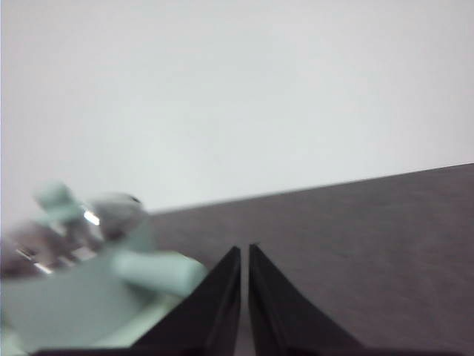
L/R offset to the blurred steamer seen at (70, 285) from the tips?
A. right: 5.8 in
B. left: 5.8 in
B

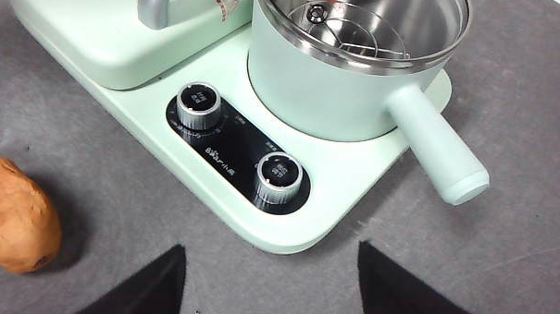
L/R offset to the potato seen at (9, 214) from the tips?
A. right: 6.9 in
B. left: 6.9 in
B

